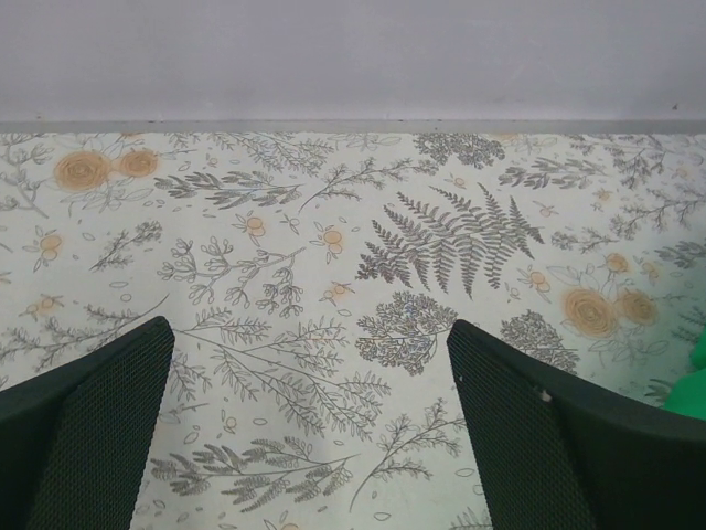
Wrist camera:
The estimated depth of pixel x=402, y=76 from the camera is 396 millimeters.
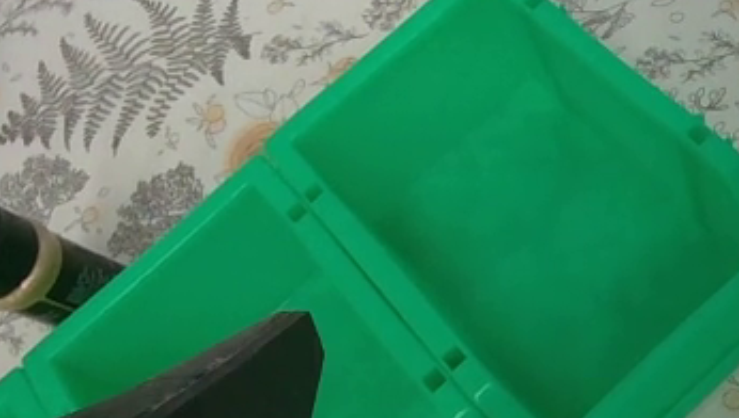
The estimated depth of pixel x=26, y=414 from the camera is 374 millimeters.
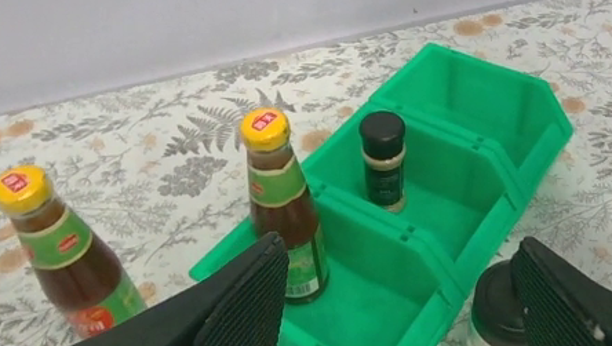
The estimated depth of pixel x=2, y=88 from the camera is 779 millimeters.
